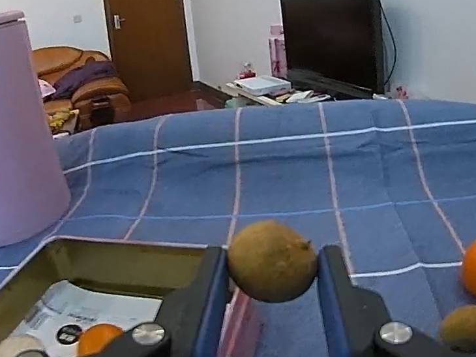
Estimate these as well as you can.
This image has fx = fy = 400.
If an editor dragged the two together until they overlapped, respecting occlusion by depth, which of the small brownish fruit @ <466, 328> or the brownish-green round fruit @ <272, 261> would stay fully visible?

the brownish-green round fruit

Suppose the small brownish fruit @ <466, 328> and the brownish-green round fruit @ <272, 261> were shifted, keeping their distances from the camera, so it looked straight through both. Which would be in front, the brownish-green round fruit @ <272, 261> or the small brownish fruit @ <466, 328>?

the brownish-green round fruit

Looking at this photo directly, which side of the picture is the blue checked cloth @ <348, 168> on, right or left?

right

Which direction, right or left from the camera's perspective, does the small brownish fruit @ <466, 328> travel if someone pushes it directly away from the brownish-green round fruit @ <272, 261>?

right

Someone named the side of the small brownish fruit @ <466, 328> that the brownish-green round fruit @ <272, 261> is on and got it wrong. Which side did they name, left or right?

right

